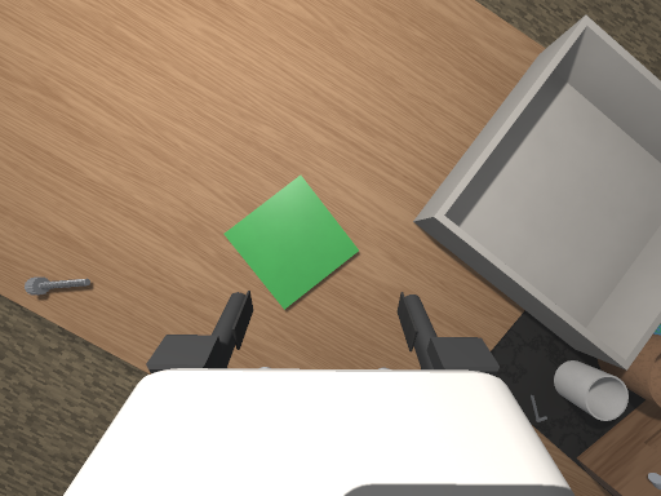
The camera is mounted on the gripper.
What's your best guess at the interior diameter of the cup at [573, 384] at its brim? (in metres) 0.05
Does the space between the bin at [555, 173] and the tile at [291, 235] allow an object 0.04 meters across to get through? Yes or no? yes
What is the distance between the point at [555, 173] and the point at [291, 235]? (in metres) 0.33
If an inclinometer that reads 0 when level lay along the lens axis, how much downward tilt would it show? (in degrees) 87
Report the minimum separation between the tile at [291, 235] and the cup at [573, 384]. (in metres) 0.29
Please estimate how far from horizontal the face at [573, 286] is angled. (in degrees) 0
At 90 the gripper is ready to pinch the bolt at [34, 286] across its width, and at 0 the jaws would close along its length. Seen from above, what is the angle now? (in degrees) 5
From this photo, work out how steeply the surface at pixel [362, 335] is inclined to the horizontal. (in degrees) 0
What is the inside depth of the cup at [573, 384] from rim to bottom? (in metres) 0.04
